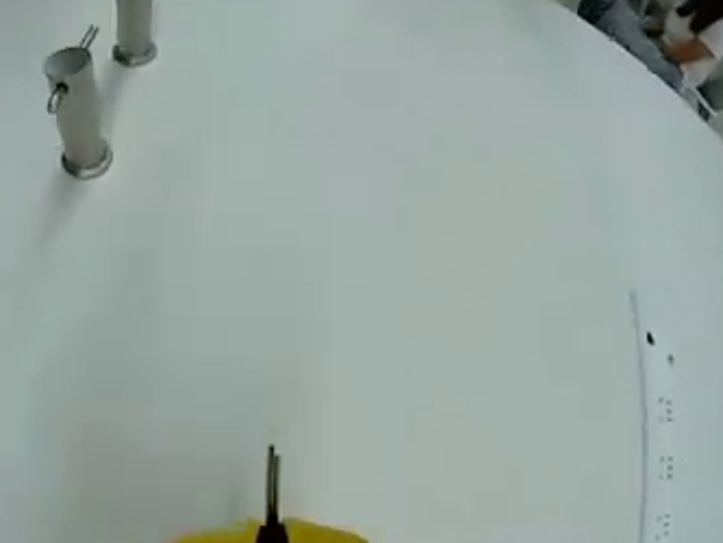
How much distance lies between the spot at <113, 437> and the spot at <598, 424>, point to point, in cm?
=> 26.7 cm
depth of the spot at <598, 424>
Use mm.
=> 250 mm
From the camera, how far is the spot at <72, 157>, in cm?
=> 17.5 cm
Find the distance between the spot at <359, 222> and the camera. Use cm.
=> 23.3 cm
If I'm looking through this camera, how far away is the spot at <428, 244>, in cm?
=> 24.5 cm
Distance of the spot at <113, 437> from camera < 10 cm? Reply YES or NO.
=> NO
